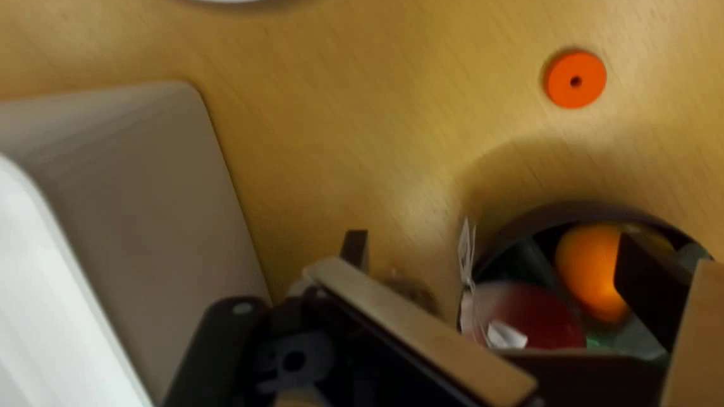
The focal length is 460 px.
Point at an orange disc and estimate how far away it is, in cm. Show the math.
Pixel: (577, 72)
Opposite edges: (545, 79), (606, 79)
Size in the image = 606 - 545 = 61 px
Real size ≈ 3.7 cm
Depth = focal length * real size / size in the image = 460 * 3.7 / 61 = 27.9 cm
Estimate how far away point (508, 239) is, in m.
0.30
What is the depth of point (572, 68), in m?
0.28
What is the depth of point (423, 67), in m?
0.29
